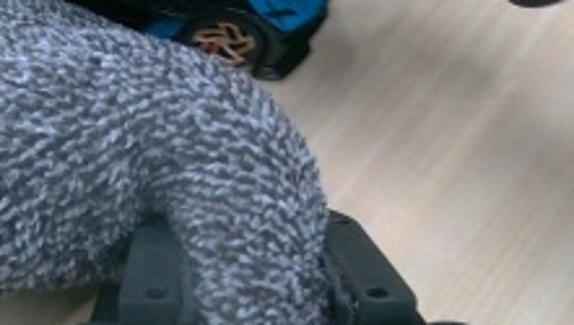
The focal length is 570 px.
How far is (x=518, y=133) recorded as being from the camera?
0.639 ft

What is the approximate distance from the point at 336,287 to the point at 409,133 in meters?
0.106

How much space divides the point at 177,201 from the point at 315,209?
22 millimetres

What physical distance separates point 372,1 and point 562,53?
0.231 feet

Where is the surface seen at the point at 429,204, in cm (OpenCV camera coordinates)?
(4.0, 1.2, 17.0)

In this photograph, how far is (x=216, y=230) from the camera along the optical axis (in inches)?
3.34

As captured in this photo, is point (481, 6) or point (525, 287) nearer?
point (525, 287)

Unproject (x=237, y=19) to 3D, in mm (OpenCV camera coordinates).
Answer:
(-14, -38, 154)

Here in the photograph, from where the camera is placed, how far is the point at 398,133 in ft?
0.589

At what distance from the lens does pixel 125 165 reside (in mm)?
88

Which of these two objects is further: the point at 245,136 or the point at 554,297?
the point at 554,297

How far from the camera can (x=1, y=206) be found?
0.257ft

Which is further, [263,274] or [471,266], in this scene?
[471,266]

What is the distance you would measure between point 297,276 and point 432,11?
15.3cm

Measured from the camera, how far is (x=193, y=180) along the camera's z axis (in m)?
0.088

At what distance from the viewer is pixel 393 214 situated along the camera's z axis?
6.48 inches

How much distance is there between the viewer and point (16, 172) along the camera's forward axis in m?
0.080

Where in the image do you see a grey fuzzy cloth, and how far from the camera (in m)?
(27, 167), 0.081 m
